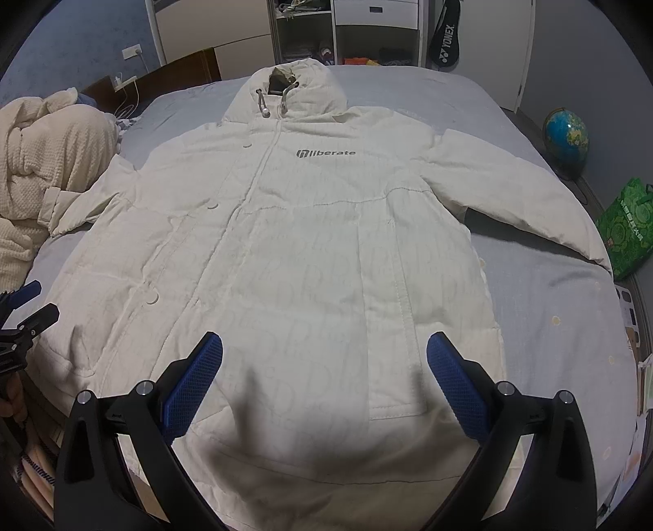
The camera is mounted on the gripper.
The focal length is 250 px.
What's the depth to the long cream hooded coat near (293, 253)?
21.8 centimetres
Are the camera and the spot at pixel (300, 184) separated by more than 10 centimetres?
yes
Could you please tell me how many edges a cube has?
12 edges
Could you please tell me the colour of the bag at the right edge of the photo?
The bag is green.
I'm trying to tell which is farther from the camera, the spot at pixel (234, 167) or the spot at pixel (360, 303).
the spot at pixel (234, 167)
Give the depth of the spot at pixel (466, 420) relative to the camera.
6.6 centimetres
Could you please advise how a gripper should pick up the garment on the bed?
Pinch the fabric gently and lift slowly.
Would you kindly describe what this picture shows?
A white hooded jacket is spread out on a bed, with black gripper jaws with blue pads in the foreground and a globe and a green bag off to the right.
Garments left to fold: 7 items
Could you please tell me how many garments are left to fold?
7 items
